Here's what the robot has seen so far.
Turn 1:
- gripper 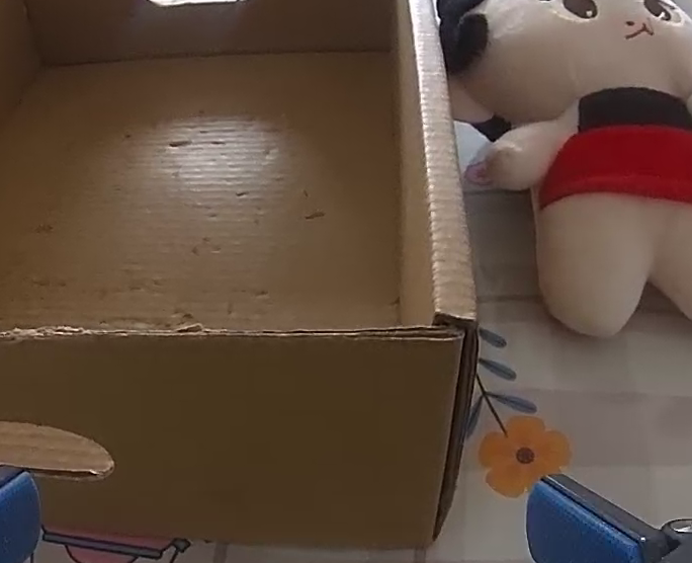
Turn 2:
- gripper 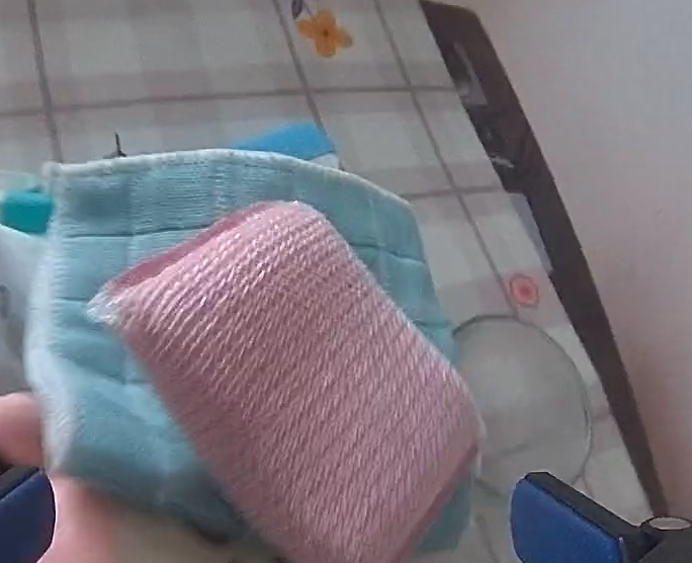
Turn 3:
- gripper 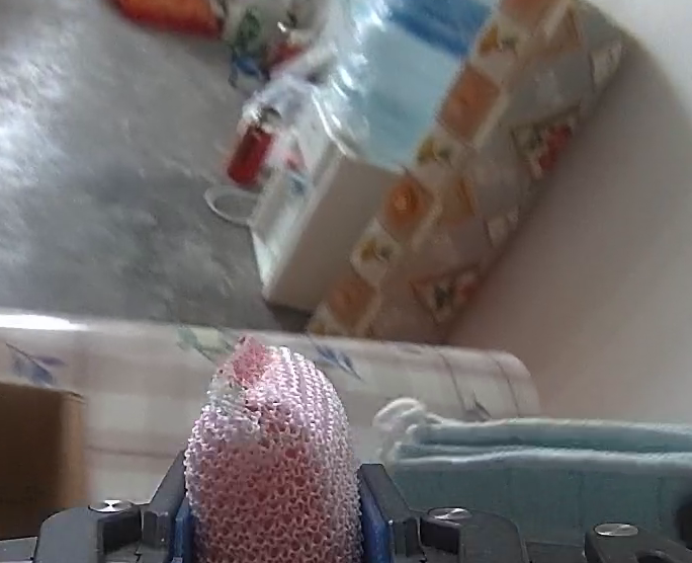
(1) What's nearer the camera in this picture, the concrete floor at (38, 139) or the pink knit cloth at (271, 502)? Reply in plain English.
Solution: That's the pink knit cloth.
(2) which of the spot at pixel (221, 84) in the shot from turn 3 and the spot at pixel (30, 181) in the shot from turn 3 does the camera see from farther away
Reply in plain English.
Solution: The spot at pixel (221, 84) in the shot from turn 3 is more distant.
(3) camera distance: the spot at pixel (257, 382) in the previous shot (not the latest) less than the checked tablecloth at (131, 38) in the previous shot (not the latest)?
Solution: Yes
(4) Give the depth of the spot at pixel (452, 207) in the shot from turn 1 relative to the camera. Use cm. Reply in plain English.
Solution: The camera is 20.8 centimetres from the spot at pixel (452, 207) in the shot from turn 1.
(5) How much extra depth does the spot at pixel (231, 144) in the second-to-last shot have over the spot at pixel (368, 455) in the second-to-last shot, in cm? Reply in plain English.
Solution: 18.0 centimetres behind.
